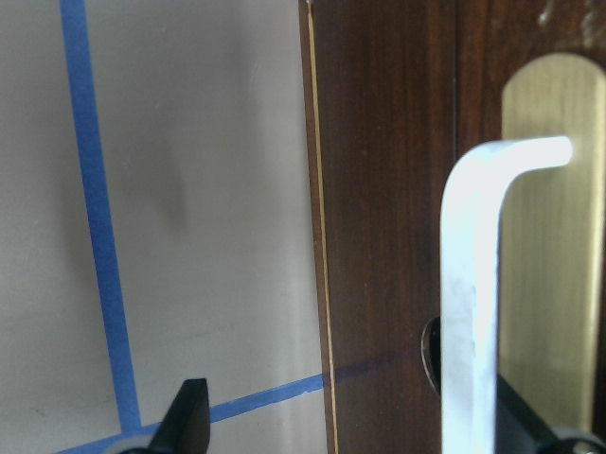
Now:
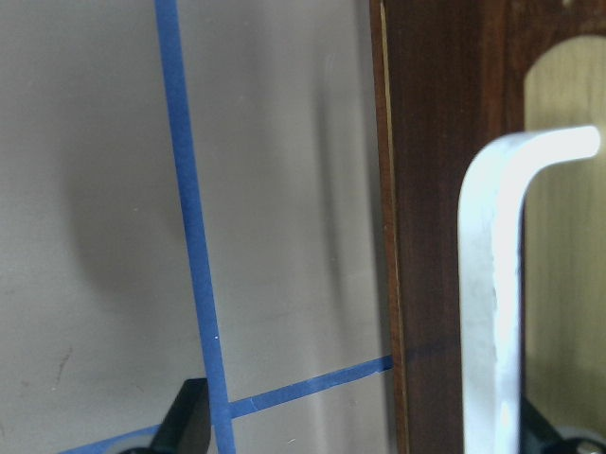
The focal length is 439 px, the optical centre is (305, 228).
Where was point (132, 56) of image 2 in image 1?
[33, 59]
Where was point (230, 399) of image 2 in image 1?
[143, 423]
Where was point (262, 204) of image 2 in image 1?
[180, 218]
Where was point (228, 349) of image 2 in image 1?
[141, 370]
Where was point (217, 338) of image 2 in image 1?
[128, 358]
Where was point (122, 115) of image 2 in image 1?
[21, 122]
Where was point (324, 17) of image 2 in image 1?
[249, 26]
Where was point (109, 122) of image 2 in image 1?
[6, 129]
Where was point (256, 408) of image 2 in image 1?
hidden
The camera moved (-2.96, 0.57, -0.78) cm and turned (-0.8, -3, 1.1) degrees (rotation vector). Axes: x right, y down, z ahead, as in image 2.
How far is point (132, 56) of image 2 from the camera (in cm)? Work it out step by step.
Same point in image 1: (33, 59)
Lens distortion: small
With the camera's turn undone = (33, 59) rotated by (0.8, 3, -1.1) degrees = (59, 62)
Shift in x = 59 - 132 = -73 px
Pixels from centre = 59 - 305 = -246 px
Depth = (focal length × move right - pixels from centre × move ahead) / shift = (439 × (-2.96) - (-246) × (-0.78)) / (-73) = (-1299.44 - 191.88) / (-73) = -1491.32 / (-73) = 20.4 cm
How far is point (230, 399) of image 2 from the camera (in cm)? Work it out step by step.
Same point in image 1: (143, 423)
Lens distortion: small
With the camera's turn undone = (143, 423) rotated by (0.8, 3, -1.1) degrees = (173, 415)
Shift in x = 173 - 230 = -57 px
Pixels from centre = 173 - 305 = -132 px
Depth = (focal length × move right - pixels from centre × move ahead) / shift = (439 × (-2.96) - (-132) × (-0.78)) / (-57) = (-1299.44 - 102.96) / (-57) = -1402.4 / (-57) = 24.6 cm
